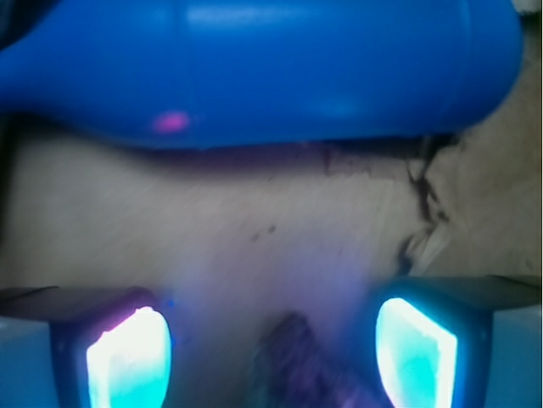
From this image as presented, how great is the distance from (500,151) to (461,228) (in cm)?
2.1

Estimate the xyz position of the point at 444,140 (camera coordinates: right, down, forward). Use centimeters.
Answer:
(4.4, -1.6, 6.4)

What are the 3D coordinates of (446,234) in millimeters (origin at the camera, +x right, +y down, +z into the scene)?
(46, 6, 66)

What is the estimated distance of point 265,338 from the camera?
0.067m

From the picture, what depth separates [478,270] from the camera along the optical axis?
0.067m

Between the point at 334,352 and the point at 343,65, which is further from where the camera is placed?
the point at 334,352

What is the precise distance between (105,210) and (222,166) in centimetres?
3.0

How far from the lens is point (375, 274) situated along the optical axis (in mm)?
68

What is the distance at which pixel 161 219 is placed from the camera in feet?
0.218

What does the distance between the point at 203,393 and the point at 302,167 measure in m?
0.061

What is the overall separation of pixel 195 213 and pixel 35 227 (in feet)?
0.130

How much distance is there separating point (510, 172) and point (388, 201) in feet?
0.107

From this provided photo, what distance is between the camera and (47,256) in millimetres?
65

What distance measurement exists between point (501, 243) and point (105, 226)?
100 millimetres

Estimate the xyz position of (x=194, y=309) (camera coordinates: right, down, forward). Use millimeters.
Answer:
(-15, 25, 67)

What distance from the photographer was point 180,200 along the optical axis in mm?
67

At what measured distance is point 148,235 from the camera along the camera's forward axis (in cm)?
6.7

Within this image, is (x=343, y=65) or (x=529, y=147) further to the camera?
(x=529, y=147)

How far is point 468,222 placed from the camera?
0.217 ft

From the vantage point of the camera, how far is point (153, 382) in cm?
6.4

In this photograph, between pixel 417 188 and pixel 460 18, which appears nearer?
pixel 460 18
